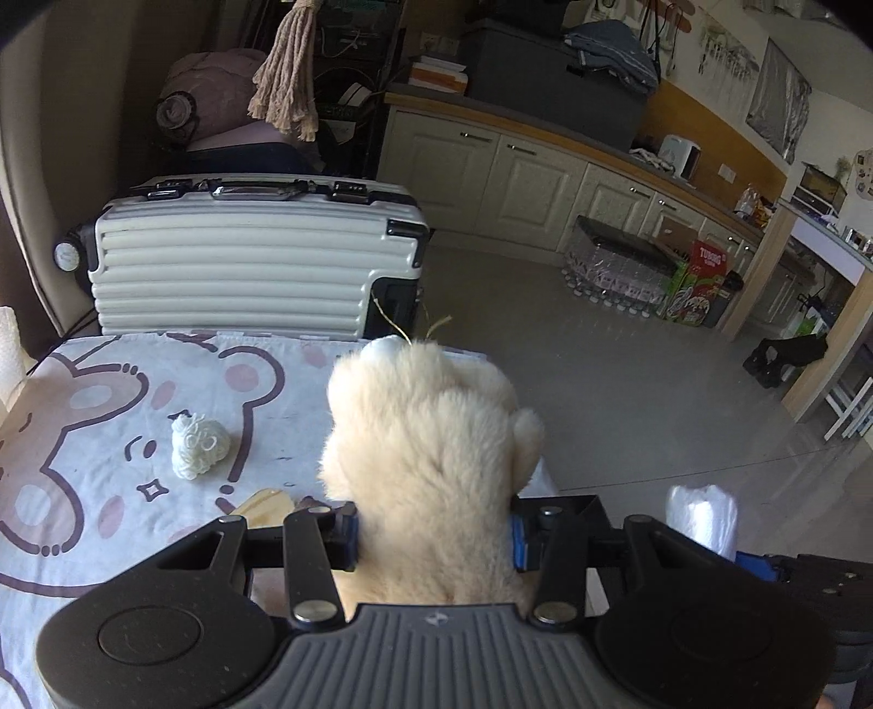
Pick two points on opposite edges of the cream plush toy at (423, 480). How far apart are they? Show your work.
Physical size ≈ 6.3 cm
Endpoints: (320, 473), (523, 487)
Size in pixels = √((523 - 320)² + (487 - 473)²) = 203 px
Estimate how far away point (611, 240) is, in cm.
122.3
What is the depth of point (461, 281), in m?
1.211
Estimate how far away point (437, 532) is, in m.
0.101
